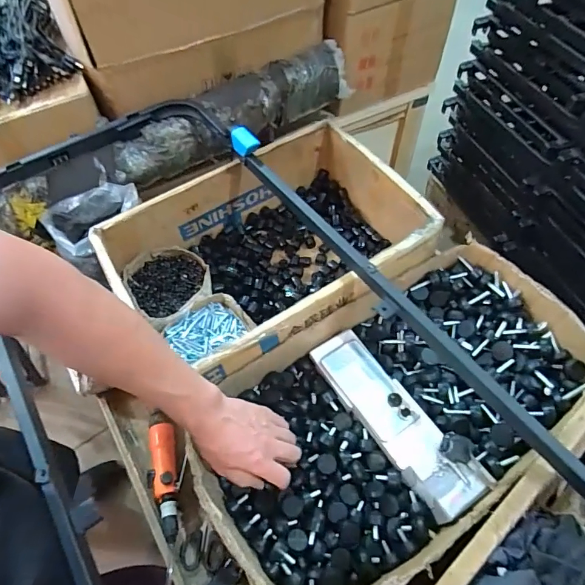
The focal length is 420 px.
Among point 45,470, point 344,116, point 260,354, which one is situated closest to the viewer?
point 45,470

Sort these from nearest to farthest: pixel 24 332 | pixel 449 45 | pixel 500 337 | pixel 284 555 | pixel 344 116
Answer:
pixel 24 332, pixel 284 555, pixel 500 337, pixel 344 116, pixel 449 45

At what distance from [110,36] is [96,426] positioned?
1.177 metres

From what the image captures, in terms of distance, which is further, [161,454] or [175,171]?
[175,171]

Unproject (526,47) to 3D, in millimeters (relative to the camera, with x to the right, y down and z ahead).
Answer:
(705, -739, 1290)

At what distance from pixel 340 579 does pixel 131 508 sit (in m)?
0.995

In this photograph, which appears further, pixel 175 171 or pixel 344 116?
pixel 344 116

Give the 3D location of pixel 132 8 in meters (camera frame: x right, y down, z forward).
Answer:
(-0.364, -0.644, 0.960)

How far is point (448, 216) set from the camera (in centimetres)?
173.8

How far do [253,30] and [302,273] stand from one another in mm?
548

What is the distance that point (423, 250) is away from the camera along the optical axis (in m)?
0.705

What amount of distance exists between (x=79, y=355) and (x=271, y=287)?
0.447 m

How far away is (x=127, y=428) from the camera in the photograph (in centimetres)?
75.2

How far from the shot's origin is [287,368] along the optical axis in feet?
2.288

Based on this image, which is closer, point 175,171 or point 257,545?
point 257,545

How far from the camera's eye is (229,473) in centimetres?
53.4

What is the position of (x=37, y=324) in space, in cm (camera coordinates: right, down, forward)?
(-23.5, 3.0, 38.1)

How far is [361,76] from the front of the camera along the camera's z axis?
1117 mm

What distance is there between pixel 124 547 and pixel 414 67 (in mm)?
1615

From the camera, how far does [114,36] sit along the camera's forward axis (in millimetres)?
1030

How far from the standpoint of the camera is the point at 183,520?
66.2cm

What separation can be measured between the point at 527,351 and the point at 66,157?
89.1cm

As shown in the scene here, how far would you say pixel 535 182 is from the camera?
1.249 m
